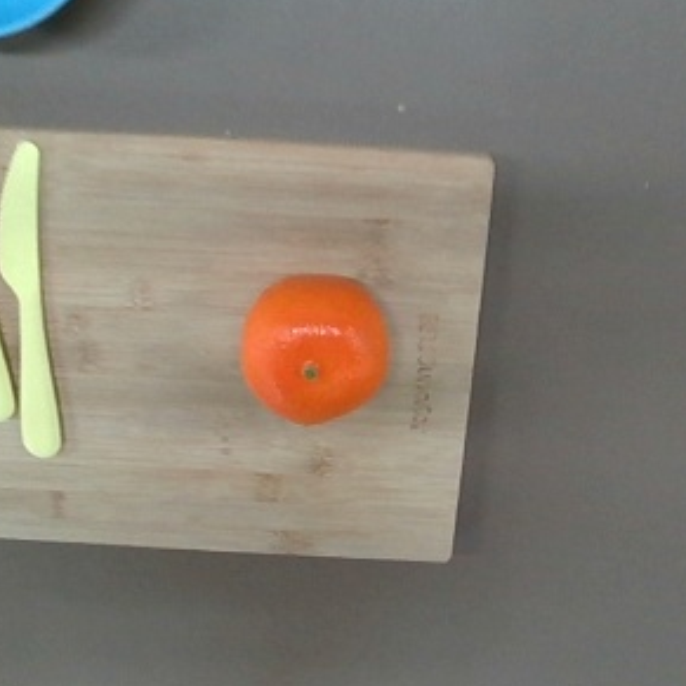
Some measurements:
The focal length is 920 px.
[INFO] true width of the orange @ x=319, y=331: 7.1 cm
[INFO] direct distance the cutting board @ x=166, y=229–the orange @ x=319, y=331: 10.5 cm
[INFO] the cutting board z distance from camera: 47.2 cm
